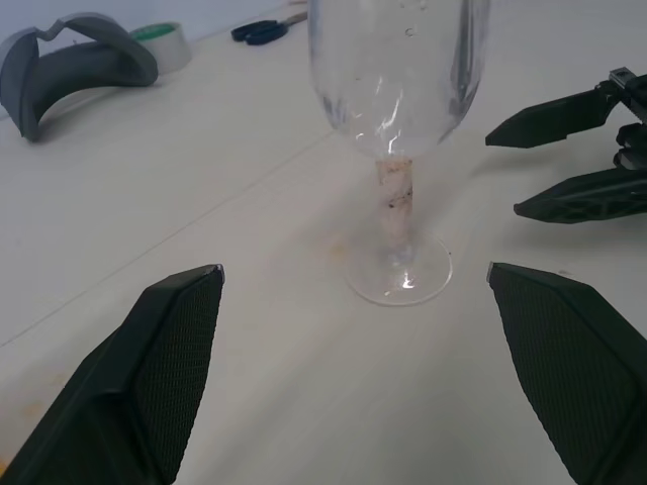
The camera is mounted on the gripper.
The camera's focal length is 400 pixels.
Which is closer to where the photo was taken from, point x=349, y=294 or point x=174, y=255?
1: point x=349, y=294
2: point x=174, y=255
1
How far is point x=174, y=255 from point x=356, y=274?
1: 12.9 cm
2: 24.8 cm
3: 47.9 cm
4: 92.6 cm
1
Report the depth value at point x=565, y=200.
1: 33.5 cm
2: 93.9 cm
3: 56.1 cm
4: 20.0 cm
4
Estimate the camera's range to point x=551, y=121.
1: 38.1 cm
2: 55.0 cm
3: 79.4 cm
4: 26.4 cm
4
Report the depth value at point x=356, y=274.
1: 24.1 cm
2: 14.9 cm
1
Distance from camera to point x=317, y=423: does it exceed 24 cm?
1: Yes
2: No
2
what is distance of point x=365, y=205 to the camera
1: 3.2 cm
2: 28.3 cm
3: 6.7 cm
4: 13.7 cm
2
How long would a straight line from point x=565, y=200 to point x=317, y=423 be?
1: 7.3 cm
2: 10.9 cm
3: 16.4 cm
3
